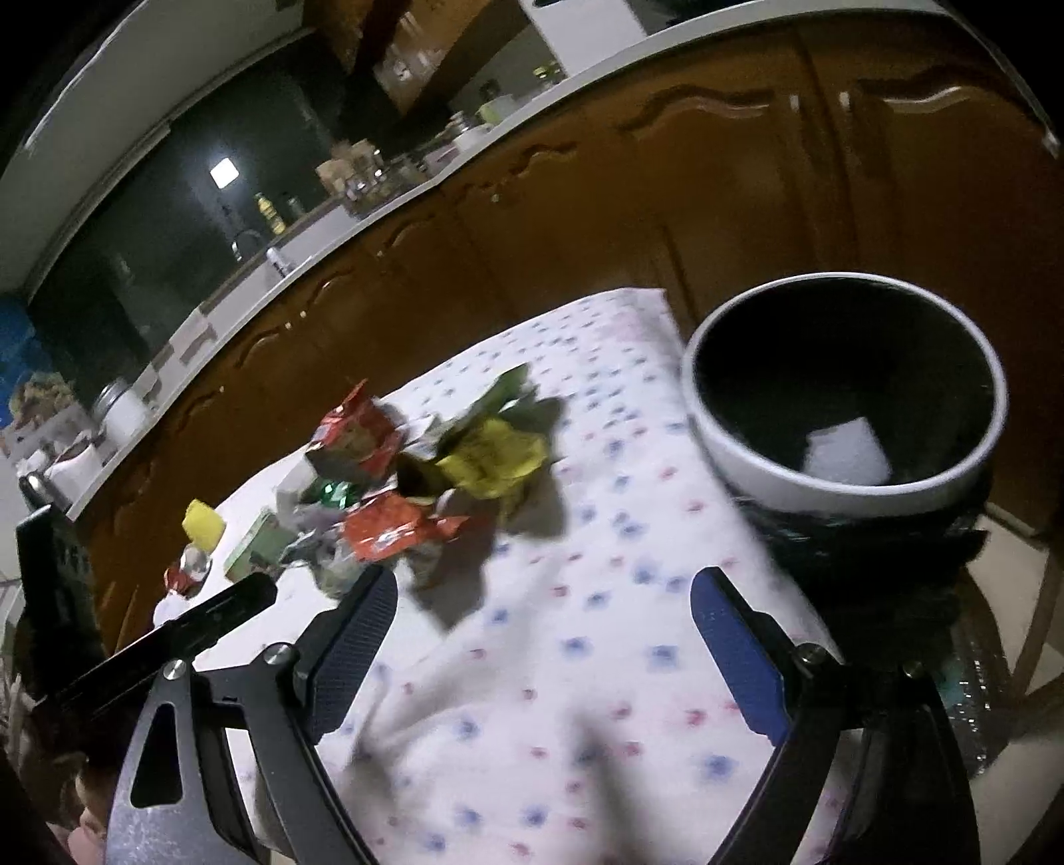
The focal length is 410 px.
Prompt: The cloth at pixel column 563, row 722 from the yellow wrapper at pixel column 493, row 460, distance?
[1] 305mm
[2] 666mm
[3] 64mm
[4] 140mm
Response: 4

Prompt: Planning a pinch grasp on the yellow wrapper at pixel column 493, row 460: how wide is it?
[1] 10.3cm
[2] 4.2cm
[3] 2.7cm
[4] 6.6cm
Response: 2

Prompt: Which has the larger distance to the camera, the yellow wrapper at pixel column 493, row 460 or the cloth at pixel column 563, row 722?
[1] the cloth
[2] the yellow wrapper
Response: 2

